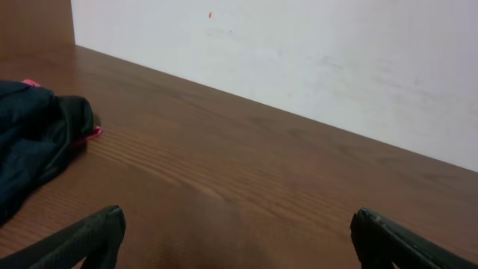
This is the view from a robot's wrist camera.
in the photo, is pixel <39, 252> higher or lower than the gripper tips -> lower
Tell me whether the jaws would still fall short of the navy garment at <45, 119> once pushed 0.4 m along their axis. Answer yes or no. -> no
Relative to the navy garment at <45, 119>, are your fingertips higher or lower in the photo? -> lower
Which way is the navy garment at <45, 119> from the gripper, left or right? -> left
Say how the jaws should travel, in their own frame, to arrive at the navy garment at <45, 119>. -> 0.240 m to the left; 0.042 m down; 0.202 m forward
